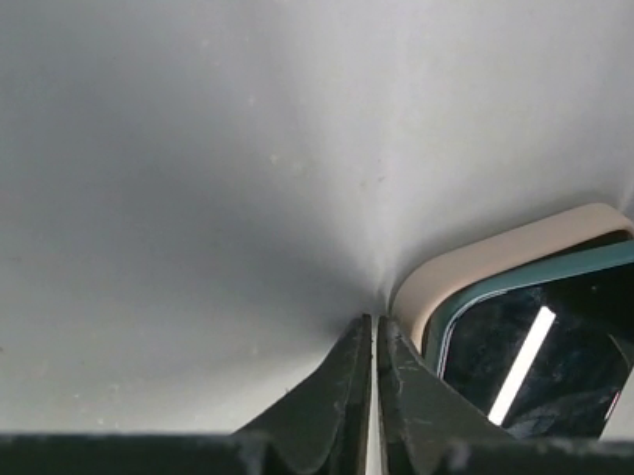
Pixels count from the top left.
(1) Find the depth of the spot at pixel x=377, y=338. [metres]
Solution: Approximately 0.143 m.
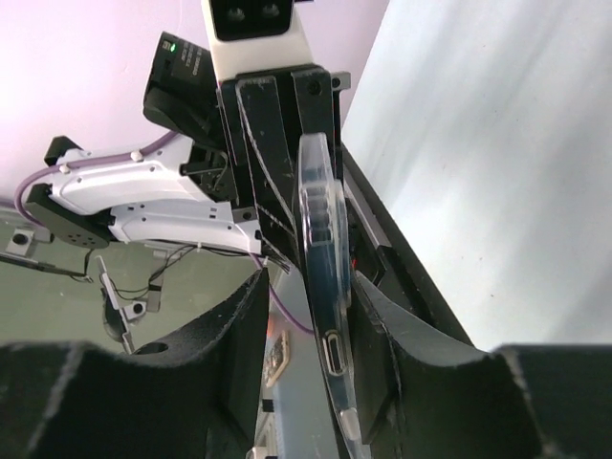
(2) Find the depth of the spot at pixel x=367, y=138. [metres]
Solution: Approximately 0.612 m.
